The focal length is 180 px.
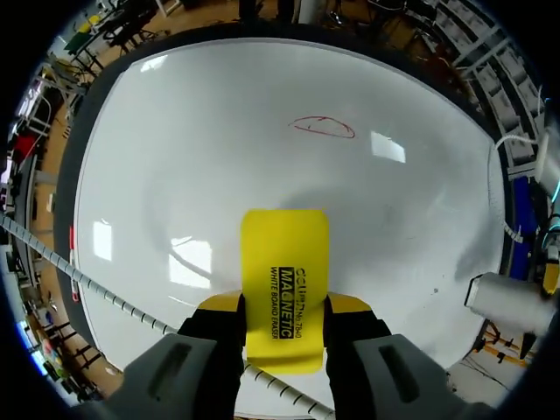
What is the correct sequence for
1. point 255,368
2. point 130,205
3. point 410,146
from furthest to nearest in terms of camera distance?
point 410,146 → point 130,205 → point 255,368

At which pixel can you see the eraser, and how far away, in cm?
(284, 280), 10.0 cm

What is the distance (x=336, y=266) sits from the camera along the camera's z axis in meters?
0.169

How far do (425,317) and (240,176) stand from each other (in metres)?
0.302

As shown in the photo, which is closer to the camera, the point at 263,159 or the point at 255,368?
the point at 255,368

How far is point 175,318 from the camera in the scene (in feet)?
0.513

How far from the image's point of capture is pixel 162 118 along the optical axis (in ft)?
0.540

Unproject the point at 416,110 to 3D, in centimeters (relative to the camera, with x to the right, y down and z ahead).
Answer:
(18.8, -14.8, 18.3)

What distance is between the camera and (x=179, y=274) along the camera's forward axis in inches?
6.28

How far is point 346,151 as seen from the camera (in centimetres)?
17.3

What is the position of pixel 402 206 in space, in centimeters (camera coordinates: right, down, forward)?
(13.1, -0.8, 17.5)

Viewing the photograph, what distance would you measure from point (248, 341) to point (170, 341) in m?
0.056

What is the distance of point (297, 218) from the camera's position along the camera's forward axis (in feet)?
0.347

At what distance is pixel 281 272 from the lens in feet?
0.330

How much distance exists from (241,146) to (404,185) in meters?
0.181

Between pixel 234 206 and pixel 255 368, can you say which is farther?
pixel 234 206

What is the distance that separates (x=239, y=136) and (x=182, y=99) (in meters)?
0.101

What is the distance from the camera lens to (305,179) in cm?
17.0
